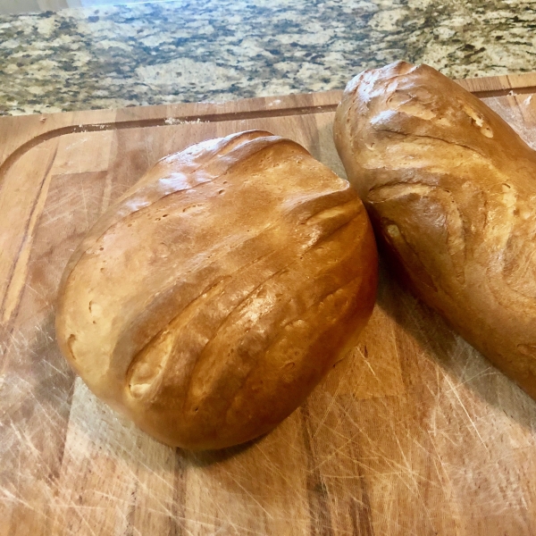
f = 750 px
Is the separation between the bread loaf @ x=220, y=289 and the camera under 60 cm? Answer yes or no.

yes

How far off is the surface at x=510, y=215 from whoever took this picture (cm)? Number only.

48.5

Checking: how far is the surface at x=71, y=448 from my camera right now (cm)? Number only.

49.8

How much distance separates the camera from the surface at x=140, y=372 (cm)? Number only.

44.7

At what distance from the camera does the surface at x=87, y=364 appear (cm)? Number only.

46.4

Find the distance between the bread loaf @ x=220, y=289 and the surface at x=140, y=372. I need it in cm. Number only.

6.8

